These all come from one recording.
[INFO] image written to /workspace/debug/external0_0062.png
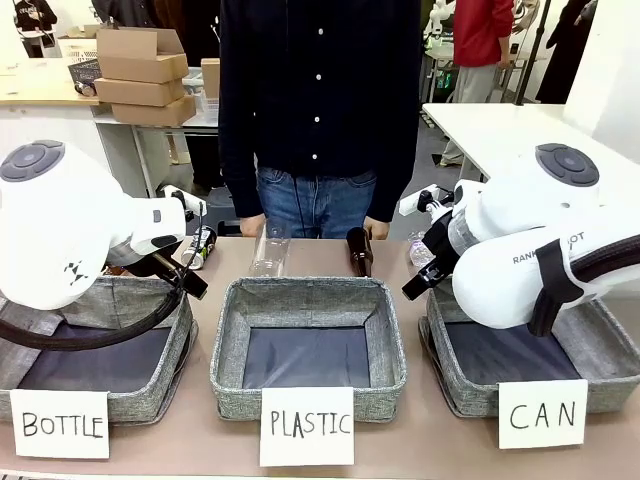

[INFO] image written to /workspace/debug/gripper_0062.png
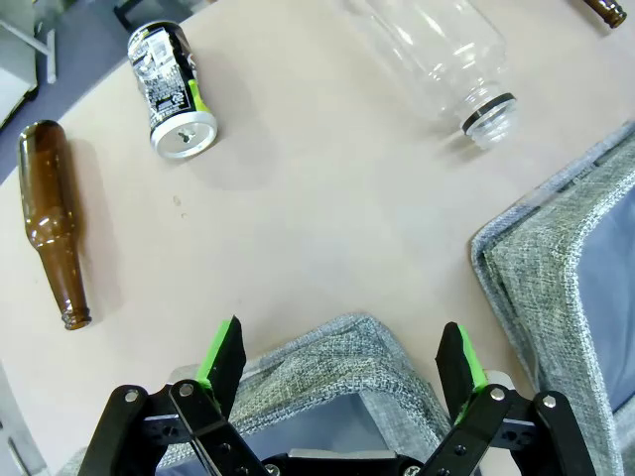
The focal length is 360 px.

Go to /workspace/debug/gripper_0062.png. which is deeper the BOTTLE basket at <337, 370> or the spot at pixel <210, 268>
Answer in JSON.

{"result": "spot at pixel <210, 268>"}

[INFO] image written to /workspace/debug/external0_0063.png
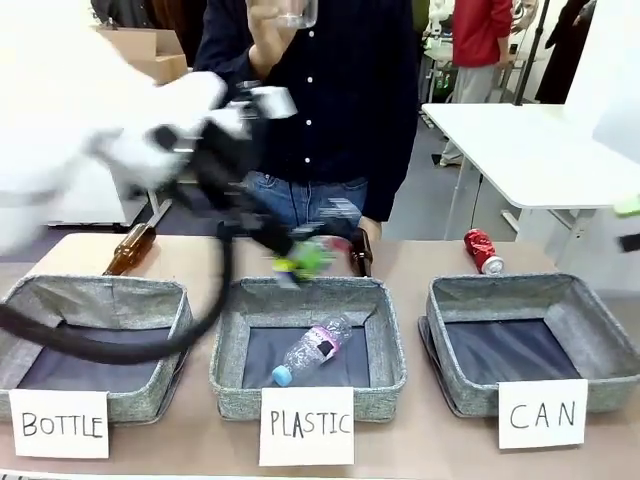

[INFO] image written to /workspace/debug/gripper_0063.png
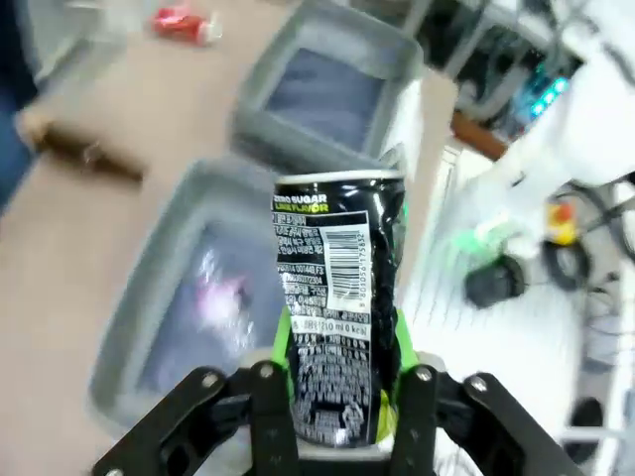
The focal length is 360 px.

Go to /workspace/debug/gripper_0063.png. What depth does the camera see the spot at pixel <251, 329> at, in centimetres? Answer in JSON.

{"result_cm": 41.8}

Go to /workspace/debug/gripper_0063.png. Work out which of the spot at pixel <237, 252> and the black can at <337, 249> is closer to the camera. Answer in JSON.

{"result": "black can at <337, 249>"}

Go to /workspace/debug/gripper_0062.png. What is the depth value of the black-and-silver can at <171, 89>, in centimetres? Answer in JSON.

{"result_cm": 22.5}

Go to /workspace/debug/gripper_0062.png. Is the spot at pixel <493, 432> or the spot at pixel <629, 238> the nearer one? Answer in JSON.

{"result": "spot at pixel <493, 432>"}

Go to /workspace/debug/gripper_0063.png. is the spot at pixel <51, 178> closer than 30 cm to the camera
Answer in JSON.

{"result": false}

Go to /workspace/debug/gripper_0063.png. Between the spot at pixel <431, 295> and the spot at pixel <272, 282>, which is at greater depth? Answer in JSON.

{"result": "spot at pixel <431, 295>"}

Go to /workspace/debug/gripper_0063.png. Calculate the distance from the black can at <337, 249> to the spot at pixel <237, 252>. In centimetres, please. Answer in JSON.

{"result_cm": 34.6}

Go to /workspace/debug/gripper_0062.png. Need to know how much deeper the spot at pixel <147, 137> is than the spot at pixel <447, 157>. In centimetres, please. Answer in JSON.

{"result_cm": 3.8}

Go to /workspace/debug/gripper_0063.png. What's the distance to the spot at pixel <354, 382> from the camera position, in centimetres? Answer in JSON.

{"result_cm": 12.7}

